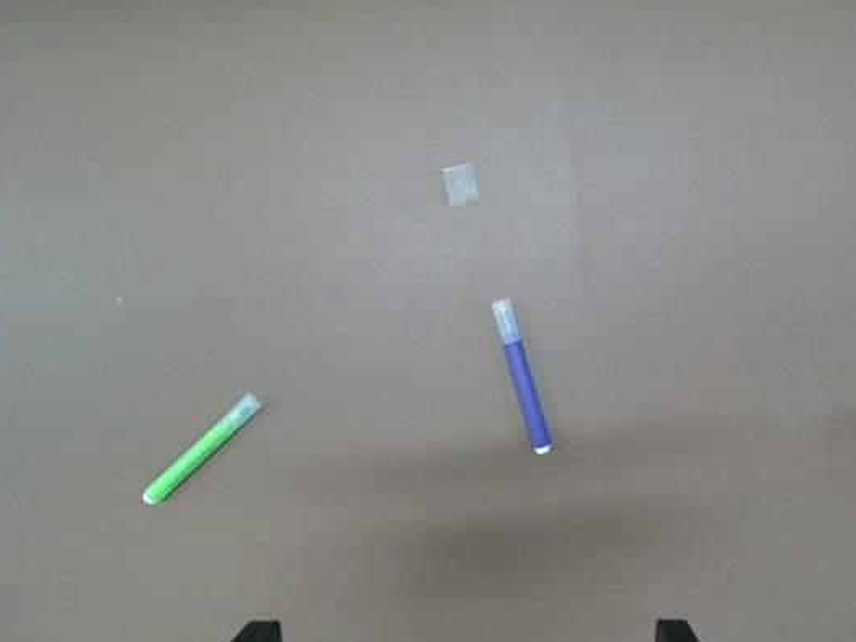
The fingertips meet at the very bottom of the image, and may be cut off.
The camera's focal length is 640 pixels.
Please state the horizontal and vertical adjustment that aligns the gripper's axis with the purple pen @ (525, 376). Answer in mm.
Go 22 millimetres to the right and 47 millimetres up.
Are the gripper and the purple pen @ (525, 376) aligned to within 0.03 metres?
no
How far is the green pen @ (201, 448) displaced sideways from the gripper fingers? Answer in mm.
253 millimetres to the left, roughly.
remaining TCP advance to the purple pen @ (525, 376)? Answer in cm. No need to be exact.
Still 36 centimetres.
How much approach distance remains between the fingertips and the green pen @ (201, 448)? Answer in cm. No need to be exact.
37 centimetres in the pointing direction.
